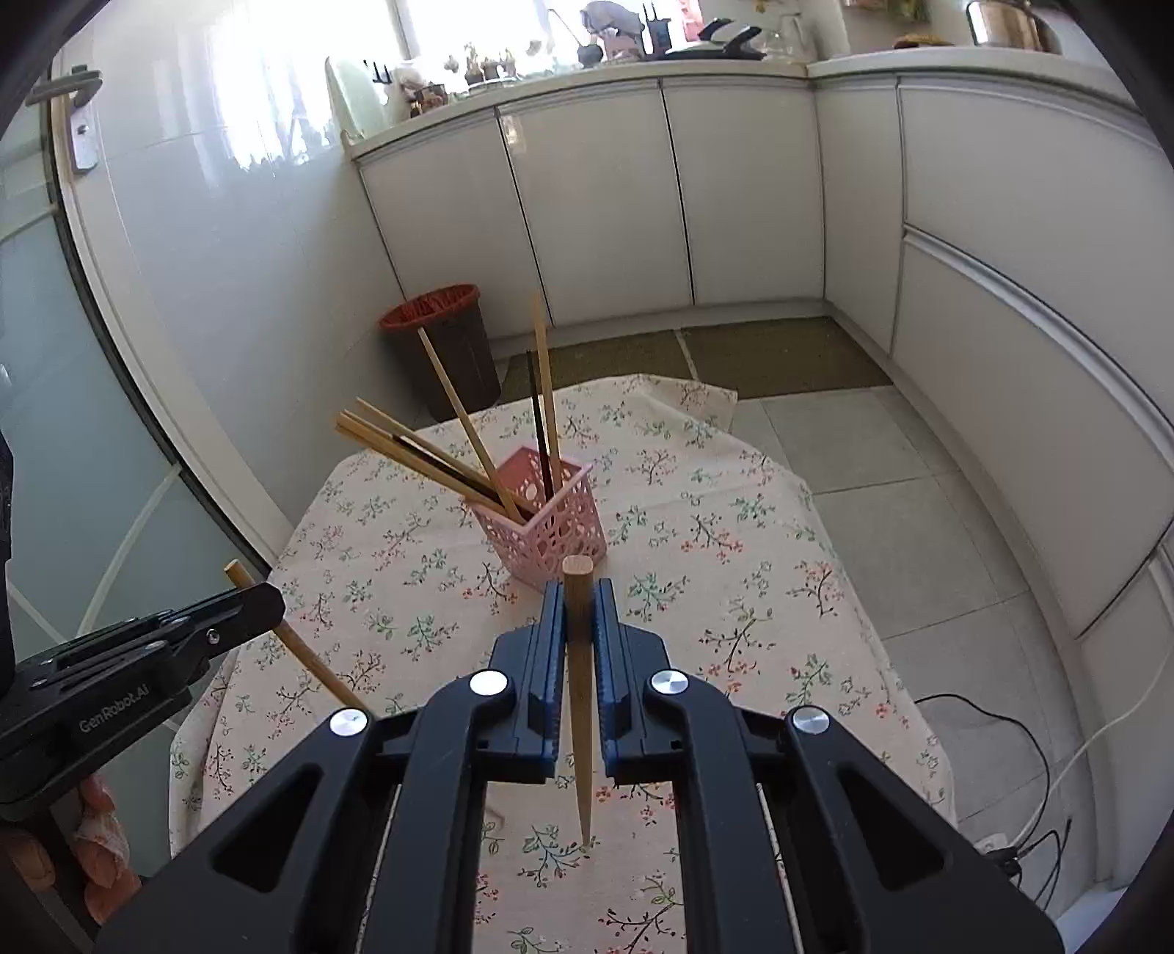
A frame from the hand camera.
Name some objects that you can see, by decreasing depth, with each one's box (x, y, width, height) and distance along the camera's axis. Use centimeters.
green floor mat: [500, 331, 191, 72]; 118.4 cm
green floor mat: [682, 318, 208, 80]; 107.3 cm
brown trash can: [379, 284, 121, 137]; 94.2 cm
pink plastic basket: [472, 445, 135, 146]; 32.9 cm

